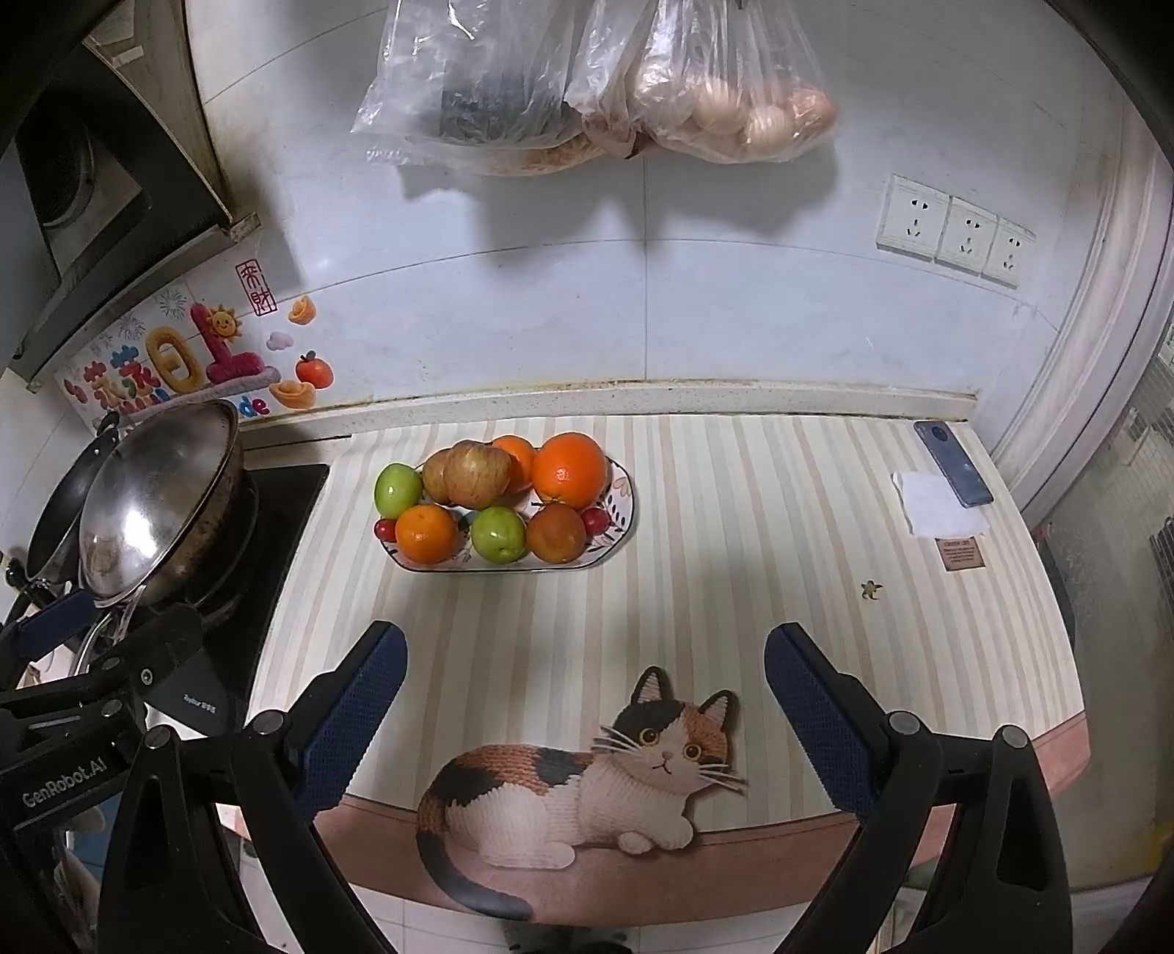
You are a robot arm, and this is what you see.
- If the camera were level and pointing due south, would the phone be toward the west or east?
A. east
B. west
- B.
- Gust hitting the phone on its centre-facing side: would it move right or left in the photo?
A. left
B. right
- B.
